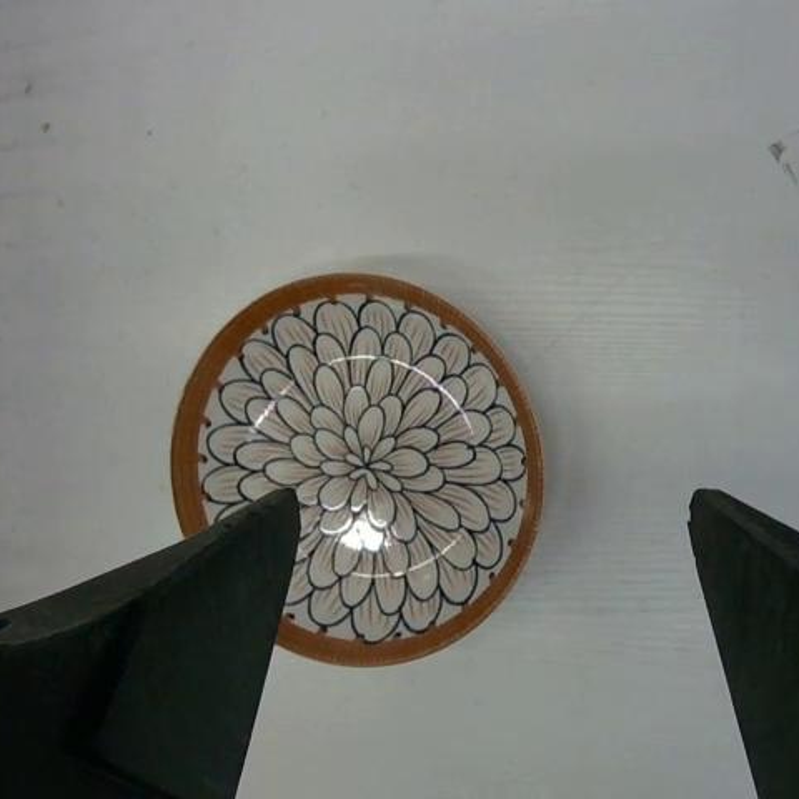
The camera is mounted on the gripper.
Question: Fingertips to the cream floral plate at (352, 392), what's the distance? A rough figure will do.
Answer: 9 in.

